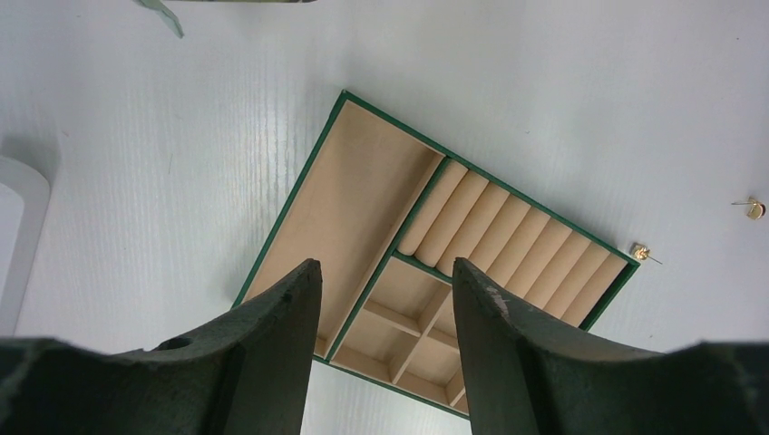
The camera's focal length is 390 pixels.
[request] What's the spacing between the jaw tips and the tiny gold stud earring seen at (642, 253)?
[reply] 21.8 centimeters
